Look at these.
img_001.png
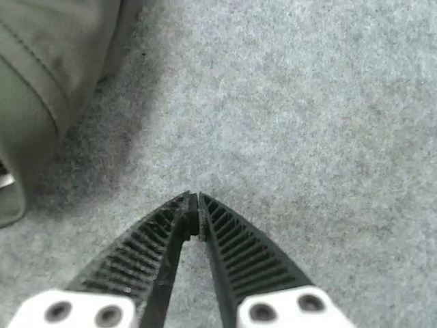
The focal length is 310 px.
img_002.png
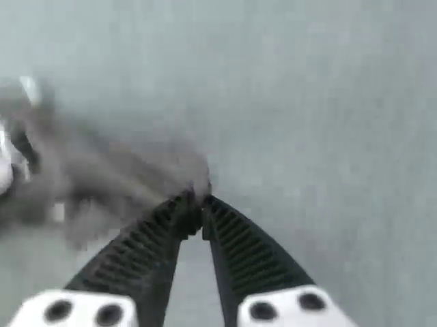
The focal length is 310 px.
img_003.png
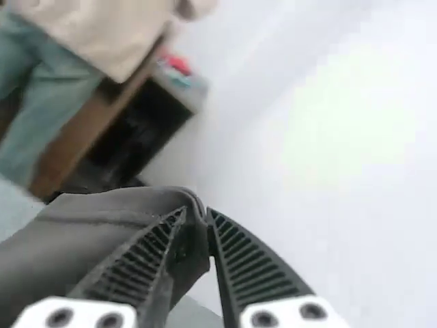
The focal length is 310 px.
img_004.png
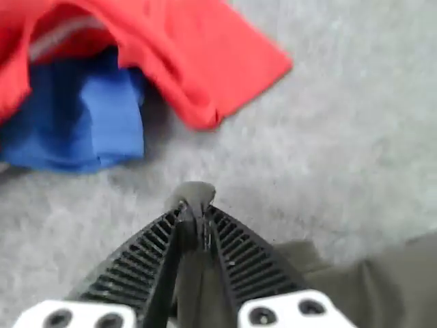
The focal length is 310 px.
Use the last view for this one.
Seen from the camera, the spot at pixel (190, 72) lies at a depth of twenty centimetres.
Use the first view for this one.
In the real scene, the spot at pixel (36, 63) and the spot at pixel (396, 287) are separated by seventeen centimetres, point to point.
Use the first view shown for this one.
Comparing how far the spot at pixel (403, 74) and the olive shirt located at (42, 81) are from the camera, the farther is the spot at pixel (403, 74).
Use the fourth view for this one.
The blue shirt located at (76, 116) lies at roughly twenty centimetres from the camera.
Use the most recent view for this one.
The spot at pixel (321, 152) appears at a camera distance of twenty-two centimetres.
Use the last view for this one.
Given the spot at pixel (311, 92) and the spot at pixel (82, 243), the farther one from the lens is the spot at pixel (311, 92).
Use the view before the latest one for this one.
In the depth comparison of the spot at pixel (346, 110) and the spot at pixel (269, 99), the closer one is the spot at pixel (346, 110).
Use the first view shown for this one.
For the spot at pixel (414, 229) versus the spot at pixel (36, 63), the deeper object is the spot at pixel (414, 229).
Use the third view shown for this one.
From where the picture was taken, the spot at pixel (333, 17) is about one hundred eight centimetres away.
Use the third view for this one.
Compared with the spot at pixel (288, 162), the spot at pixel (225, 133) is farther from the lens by seventeen centimetres.
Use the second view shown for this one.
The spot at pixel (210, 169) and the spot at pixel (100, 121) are eleven centimetres apart.
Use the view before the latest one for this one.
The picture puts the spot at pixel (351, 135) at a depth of ninety-four centimetres.
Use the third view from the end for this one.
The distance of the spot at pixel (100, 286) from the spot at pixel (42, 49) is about twenty-six centimetres.
